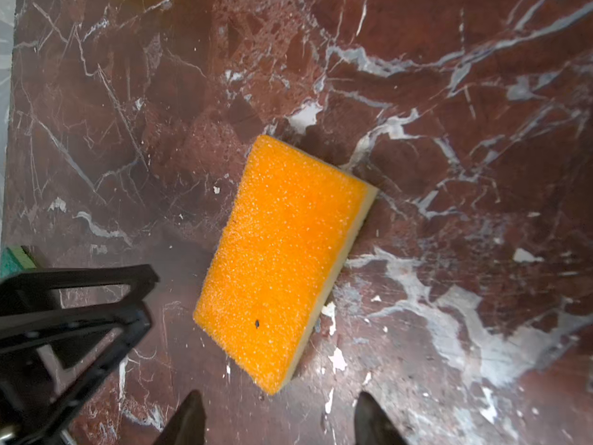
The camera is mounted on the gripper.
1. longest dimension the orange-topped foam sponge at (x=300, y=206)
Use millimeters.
116
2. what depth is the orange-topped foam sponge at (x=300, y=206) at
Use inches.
6.3
